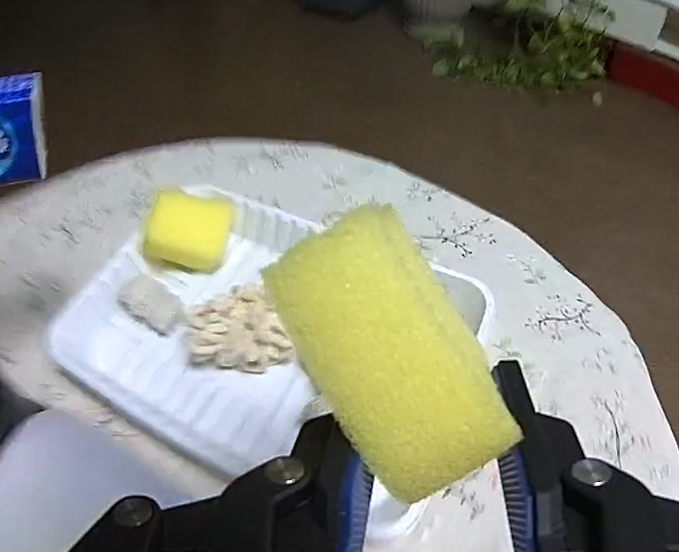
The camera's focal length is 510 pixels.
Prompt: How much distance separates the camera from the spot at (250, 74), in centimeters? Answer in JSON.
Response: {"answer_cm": 158}

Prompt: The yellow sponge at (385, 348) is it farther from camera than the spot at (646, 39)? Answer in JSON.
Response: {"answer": false}

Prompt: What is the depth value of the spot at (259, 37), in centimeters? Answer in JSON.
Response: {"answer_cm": 177}

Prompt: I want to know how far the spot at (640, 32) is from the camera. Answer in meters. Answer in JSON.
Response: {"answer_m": 1.28}

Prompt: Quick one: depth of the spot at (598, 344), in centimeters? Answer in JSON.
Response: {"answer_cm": 35}

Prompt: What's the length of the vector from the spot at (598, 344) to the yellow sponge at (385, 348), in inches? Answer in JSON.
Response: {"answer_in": 13}

